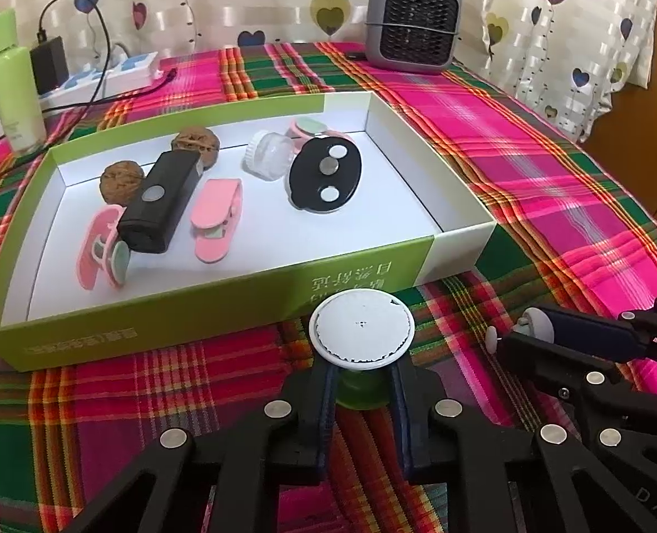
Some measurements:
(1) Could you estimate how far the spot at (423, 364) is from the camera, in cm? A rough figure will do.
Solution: The camera is 13 centimeters from the spot at (423, 364).
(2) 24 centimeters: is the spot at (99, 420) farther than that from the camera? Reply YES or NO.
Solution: NO
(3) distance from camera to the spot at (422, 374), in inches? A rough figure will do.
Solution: Maybe 4 inches.
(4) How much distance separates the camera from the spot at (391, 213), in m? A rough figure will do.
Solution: It's about 0.19 meters away.
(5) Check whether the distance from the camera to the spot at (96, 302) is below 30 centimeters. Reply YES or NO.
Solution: YES
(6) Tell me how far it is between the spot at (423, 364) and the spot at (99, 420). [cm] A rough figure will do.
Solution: The distance is about 14 centimeters.
